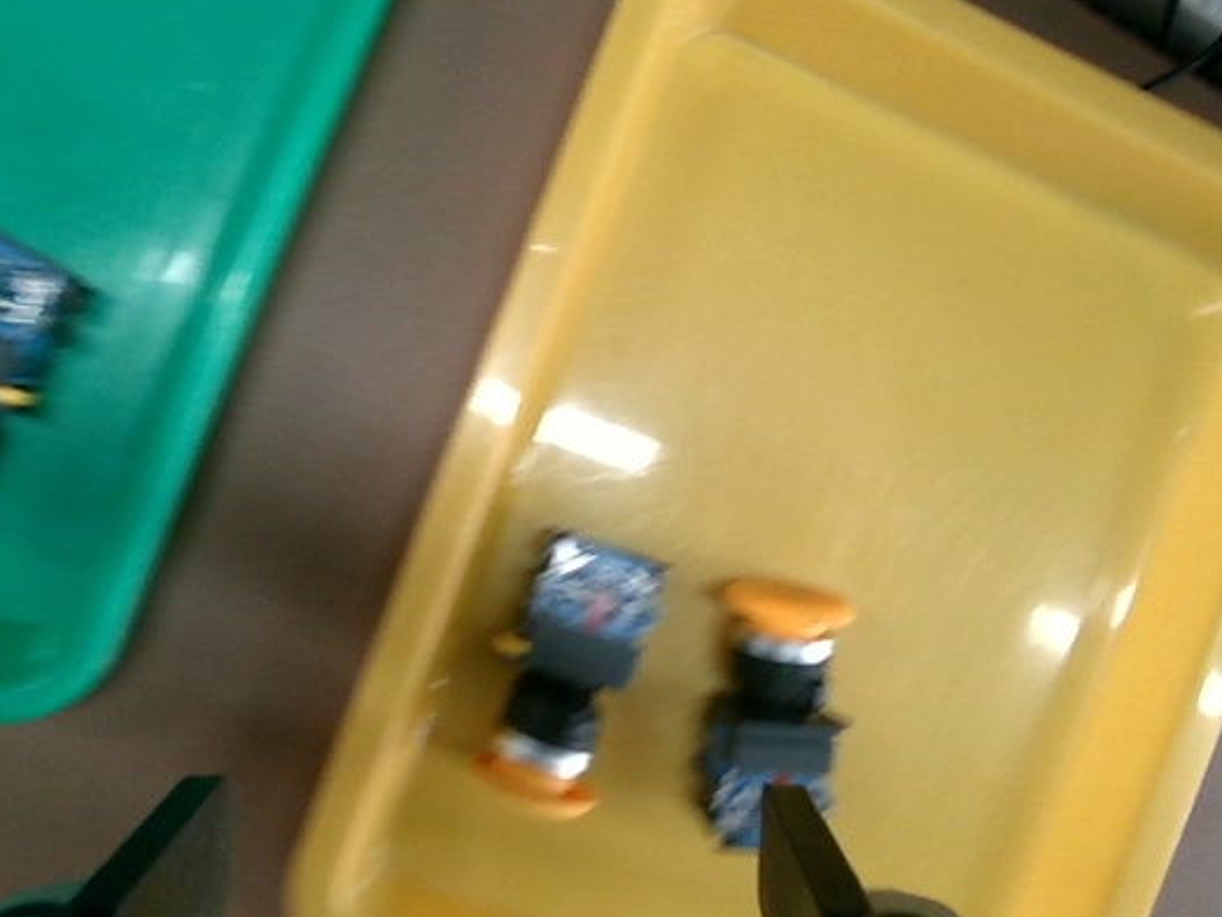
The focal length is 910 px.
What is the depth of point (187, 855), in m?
0.133
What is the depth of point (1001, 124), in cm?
28.5
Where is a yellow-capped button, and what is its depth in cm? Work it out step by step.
Pixel: (777, 607)
Edge pixels: (723, 598), (846, 622)
Size in the image = √((846 − 723)² + (622 − 598)²) = 125 px
Real size ≈ 3.9 cm
Distance = focal length × real size / size in the image = 910 × 3.9 / 125 = 28.4 cm
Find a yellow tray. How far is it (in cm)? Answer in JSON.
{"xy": [896, 311], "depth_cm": 29.7}
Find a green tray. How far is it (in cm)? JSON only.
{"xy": [115, 87], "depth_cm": 25.4}
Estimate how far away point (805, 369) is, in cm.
29.3
